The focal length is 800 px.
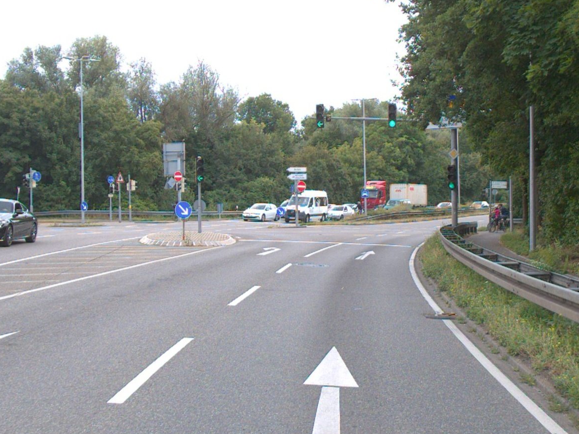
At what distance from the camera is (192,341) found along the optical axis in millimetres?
8801

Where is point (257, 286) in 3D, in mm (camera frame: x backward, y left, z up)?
(-15248, 610, -1258)

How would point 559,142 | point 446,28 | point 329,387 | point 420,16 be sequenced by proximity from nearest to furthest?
point 329,387 < point 446,28 < point 420,16 < point 559,142

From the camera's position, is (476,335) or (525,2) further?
(525,2)

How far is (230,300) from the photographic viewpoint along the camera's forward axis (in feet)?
42.2

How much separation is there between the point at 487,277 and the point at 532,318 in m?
5.51

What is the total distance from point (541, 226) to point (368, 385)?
78.4ft

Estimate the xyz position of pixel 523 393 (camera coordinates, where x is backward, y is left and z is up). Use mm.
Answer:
(-6743, -1975, -1418)

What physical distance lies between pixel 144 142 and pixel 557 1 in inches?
2715

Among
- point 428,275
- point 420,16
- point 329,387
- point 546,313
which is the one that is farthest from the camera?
point 428,275

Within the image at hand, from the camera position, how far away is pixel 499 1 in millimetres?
13347

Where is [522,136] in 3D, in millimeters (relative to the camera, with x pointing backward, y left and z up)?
(-29226, -8597, 2830)

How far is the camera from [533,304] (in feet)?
32.4

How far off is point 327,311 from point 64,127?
2617 inches

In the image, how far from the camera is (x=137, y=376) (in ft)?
23.0

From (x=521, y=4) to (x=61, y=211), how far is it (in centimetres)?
6637

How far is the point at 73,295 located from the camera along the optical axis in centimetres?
1313

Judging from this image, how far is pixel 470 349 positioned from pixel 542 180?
19512 millimetres

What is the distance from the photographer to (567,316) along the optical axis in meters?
8.88

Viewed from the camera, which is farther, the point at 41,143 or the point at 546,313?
the point at 41,143

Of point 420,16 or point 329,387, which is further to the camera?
point 420,16

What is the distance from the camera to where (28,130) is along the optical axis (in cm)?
7207

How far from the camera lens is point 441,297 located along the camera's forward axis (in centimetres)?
1449
